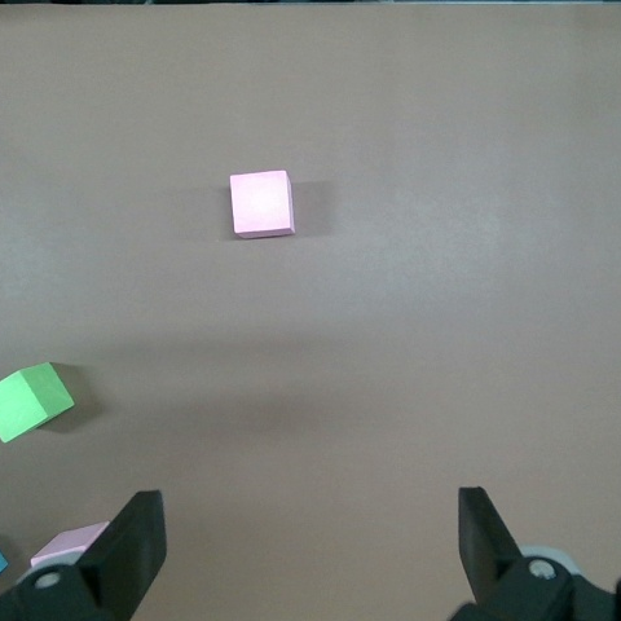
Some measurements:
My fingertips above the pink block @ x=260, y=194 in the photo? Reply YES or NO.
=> NO.
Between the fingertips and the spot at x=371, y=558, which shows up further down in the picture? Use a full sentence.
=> The spot at x=371, y=558 is further down in the picture.
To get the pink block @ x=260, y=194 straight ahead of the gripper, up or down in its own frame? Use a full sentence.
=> In the gripper's own frame, pointing straight at the pink block @ x=260, y=194 requires the gripper to move up.
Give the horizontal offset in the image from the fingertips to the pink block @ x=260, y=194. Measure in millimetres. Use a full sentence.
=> The left/right displacement of the pink block @ x=260, y=194 relative to the tool tip is 76 millimetres left.
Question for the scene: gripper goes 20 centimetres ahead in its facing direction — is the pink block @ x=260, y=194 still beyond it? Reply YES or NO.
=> YES
